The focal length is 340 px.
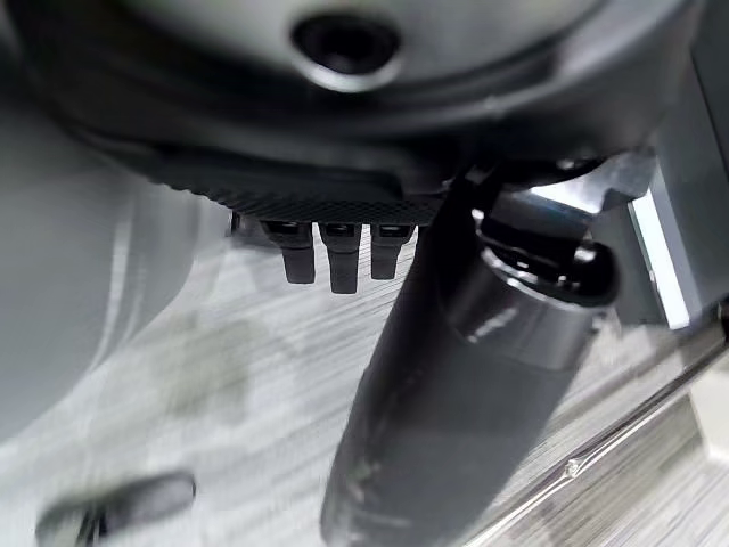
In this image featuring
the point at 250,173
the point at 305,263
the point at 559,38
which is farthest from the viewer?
the point at 305,263

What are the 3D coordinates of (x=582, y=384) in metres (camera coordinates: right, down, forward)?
(0.464, 0.218, 0.803)

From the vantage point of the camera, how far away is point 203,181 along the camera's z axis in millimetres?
68

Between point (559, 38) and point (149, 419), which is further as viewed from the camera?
point (149, 419)

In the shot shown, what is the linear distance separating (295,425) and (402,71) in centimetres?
63.8

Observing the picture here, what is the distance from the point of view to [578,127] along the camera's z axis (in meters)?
0.050

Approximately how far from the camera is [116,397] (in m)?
0.527

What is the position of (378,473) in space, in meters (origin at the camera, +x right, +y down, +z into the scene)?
(0.000, 0.040, 0.075)

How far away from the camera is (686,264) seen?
0.697 m

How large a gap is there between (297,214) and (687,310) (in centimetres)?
87.3

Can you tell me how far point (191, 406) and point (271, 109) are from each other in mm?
619

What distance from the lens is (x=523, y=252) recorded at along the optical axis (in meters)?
0.055

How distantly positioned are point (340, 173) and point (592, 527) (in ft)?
3.394

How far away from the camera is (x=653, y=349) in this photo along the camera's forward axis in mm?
882

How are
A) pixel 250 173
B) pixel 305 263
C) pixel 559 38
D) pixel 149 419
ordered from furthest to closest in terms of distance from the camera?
pixel 149 419, pixel 305 263, pixel 250 173, pixel 559 38

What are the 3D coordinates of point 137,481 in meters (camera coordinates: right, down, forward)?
(-0.366, 0.289, 0.529)

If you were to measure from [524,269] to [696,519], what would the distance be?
1.320 metres

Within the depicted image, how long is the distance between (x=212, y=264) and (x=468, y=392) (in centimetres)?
59.9

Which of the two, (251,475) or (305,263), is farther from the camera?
(251,475)

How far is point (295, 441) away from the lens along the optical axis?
606 millimetres

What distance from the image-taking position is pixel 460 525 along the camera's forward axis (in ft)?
0.256

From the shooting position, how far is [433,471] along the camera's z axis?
70mm

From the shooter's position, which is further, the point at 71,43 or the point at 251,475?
the point at 251,475
